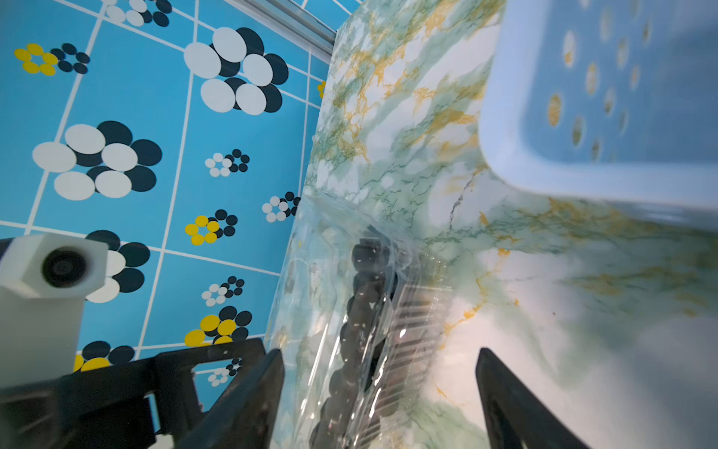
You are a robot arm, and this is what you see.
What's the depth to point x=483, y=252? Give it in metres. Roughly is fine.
0.15m.
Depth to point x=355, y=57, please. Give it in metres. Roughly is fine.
0.35m.
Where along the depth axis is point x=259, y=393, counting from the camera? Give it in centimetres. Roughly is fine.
8cm.
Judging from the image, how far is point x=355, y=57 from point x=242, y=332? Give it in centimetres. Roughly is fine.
48cm.
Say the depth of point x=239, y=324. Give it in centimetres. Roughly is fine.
46cm.
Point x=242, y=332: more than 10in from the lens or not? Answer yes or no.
Yes.
